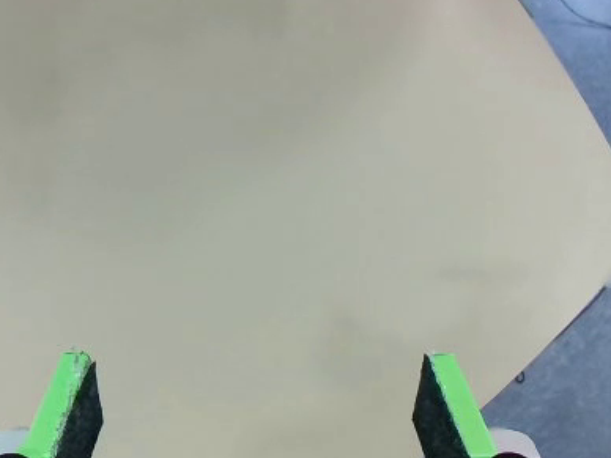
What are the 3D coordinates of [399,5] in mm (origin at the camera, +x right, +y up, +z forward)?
(87, 198, 482)

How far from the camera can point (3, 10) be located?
40.1 cm

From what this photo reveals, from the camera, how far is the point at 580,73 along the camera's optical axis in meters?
1.605

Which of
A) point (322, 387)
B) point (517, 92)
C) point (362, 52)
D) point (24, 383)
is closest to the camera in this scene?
point (24, 383)

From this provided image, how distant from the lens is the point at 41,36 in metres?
0.407

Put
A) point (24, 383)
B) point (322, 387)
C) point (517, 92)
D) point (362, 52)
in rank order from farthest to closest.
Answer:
point (517, 92) > point (362, 52) > point (322, 387) > point (24, 383)

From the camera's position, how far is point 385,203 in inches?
18.16

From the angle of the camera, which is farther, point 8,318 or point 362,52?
point 362,52

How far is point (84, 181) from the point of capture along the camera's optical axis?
407 mm

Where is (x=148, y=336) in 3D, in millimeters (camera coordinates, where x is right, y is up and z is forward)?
(-115, -80, 409)

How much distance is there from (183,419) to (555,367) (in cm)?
136.0

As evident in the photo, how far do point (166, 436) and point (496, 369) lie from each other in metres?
0.283

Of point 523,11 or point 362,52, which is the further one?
point 523,11

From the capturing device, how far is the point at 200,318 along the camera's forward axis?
1.375ft

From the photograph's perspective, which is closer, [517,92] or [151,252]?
[151,252]

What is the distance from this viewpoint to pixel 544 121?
0.508 meters

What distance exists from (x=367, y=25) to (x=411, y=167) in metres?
0.128

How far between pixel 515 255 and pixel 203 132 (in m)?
0.287

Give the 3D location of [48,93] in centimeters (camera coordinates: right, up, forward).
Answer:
(-19.8, 10.6, 40.5)

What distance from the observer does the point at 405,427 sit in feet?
1.478

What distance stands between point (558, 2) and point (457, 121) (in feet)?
4.809

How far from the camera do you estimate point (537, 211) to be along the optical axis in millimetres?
497

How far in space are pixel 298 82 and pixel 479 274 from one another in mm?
221
